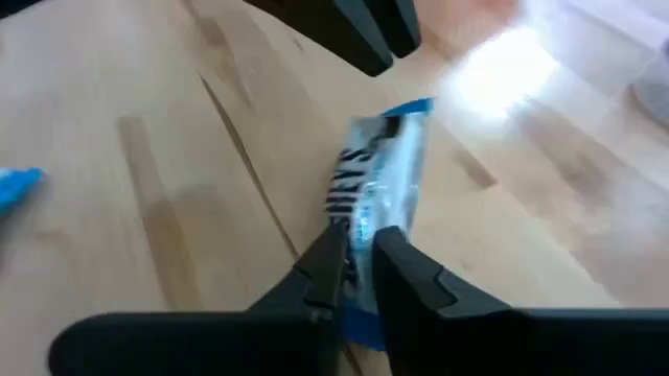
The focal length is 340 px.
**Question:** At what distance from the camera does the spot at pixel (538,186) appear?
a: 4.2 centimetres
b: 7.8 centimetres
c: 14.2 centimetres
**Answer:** c: 14.2 centimetres

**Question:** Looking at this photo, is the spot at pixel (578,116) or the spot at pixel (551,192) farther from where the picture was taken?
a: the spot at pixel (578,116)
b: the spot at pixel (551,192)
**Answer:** a: the spot at pixel (578,116)

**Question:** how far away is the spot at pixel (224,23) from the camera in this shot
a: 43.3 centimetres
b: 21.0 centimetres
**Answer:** b: 21.0 centimetres

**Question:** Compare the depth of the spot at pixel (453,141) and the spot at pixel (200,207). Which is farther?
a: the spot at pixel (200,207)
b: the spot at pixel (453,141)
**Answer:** b: the spot at pixel (453,141)

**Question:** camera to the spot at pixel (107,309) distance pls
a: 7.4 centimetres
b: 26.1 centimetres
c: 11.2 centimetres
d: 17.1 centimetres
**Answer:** c: 11.2 centimetres

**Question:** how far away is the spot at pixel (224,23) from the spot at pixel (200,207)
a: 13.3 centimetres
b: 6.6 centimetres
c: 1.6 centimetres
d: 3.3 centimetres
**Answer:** a: 13.3 centimetres

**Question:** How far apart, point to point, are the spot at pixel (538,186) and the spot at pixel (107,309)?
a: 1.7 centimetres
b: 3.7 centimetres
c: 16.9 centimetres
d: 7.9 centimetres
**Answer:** c: 16.9 centimetres

